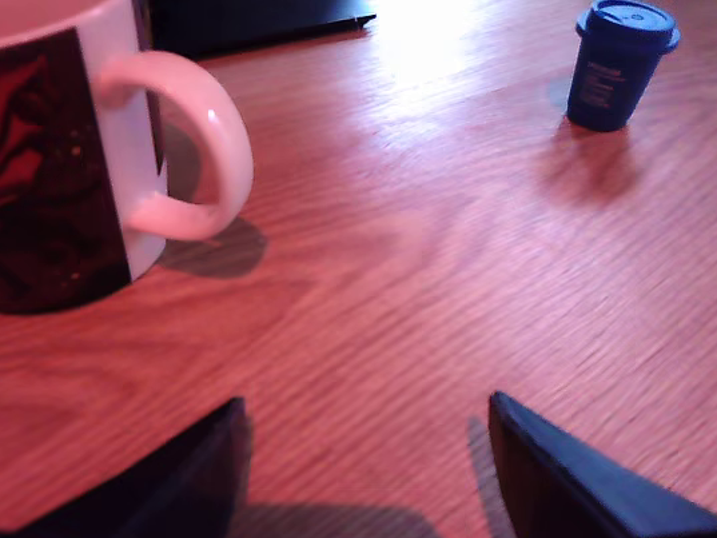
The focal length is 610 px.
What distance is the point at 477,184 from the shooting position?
0.220 meters

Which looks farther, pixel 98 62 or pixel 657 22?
pixel 657 22

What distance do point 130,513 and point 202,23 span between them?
0.259 meters

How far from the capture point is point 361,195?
21.2cm

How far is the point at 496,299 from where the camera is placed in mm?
180

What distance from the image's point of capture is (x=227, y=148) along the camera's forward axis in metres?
0.138

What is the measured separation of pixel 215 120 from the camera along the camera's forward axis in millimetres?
135

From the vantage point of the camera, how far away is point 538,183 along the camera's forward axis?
22.3 centimetres

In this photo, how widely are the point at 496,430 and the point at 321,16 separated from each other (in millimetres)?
241

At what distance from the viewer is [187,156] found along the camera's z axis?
0.223 meters

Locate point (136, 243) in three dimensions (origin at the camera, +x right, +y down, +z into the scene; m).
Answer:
(-0.062, -0.007, 0.167)

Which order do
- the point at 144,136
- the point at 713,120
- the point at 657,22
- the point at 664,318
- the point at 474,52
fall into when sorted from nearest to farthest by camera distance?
the point at 144,136 → the point at 664,318 → the point at 657,22 → the point at 713,120 → the point at 474,52

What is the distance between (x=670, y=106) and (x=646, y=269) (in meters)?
0.110

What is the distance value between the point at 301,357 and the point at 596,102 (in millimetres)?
160

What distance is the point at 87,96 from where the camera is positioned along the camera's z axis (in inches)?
5.13

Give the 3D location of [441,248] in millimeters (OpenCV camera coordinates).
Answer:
(26, -6, 195)

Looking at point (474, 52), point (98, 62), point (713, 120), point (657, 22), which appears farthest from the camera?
point (474, 52)

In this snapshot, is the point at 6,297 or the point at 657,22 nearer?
the point at 6,297

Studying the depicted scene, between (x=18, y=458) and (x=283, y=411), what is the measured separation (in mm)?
61

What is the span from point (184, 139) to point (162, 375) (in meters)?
0.111

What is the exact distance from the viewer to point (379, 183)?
0.218 metres

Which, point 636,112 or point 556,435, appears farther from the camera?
point 636,112

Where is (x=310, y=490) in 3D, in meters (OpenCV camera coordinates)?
(-0.011, 0.050, 0.135)
